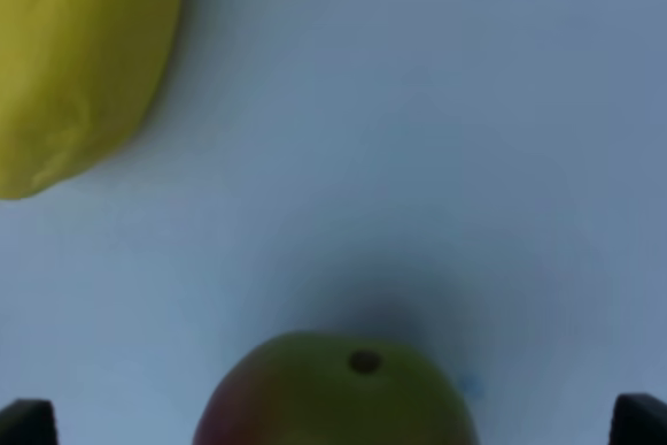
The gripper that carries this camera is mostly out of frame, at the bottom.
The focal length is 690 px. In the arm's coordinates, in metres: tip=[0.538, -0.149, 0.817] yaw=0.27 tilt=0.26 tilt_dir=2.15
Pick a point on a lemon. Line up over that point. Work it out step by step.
Lemon: at (57, 58)
Spot straight below the gripper: (348, 362)
Error right in the image ≈ -0.063 m
Error up in the image ≈ 0.068 m
Image right, in the arm's axes = (cos(yaw), sin(yaw)) = (cos(0.27), sin(0.27)) = (0.964, 0.267)
Image up, in the arm's axes = (-sin(yaw), cos(yaw)) = (-0.267, 0.964)
Move = error right · image right + error up · image up = -0.063 · (0.964, 0.267) + 0.068 · (-0.267, 0.964) = (-0.079, 0.049) m
New position = tip + move = (0.538, -0.149) + (-0.079, 0.049) = (0.459, -0.100) m
Length of the move = √((-0.079)² + 0.049²) = 0.093 m
Lined up before moving (within 0.02 m)? 0.093 ≥ 0.02, so no
